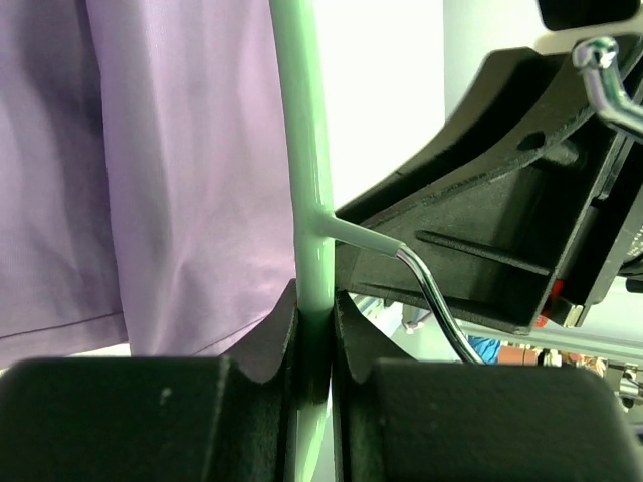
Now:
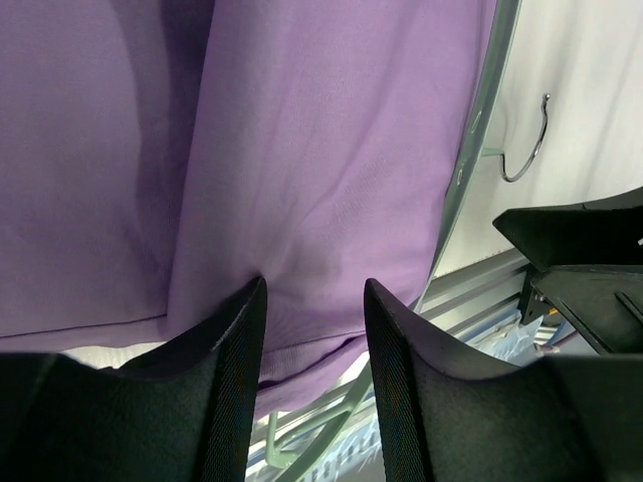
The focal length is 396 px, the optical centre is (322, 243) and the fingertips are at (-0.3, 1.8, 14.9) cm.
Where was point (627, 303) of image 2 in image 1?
[437, 240]
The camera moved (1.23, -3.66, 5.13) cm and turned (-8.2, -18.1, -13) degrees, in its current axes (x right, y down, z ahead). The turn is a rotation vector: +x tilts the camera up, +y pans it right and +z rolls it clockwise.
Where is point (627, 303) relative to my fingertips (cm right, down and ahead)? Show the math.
In image 1: (437, 240)
Lens distortion: small
With the camera's turn undone = (437, 240) rotated by (8.2, 18.1, 13) degrees = (597, 224)
Parallax in y = 224 - 303 = -79 px
Pixels from centre = 224 - 243 = -19 px
Depth = (focal length * move down - pixels from centre * move ahead) / parallax = (396 * (-3.66) - (-19) * 5.13) / (-79) = (-1449.36 - (-97.47)) / (-79) = -1351.89 / (-79) = 17.1 cm
Right of the camera ~ 13.4 cm
Down from the camera ~ 2.7 cm
Offset = (right, down, depth) - fingertips = (13.4, 2.7, 17.1) - (-0.3, 1.8, 14.9) = (13.7, 0.9, 2.2) cm
If I closed now, would that point be between the fingertips? no
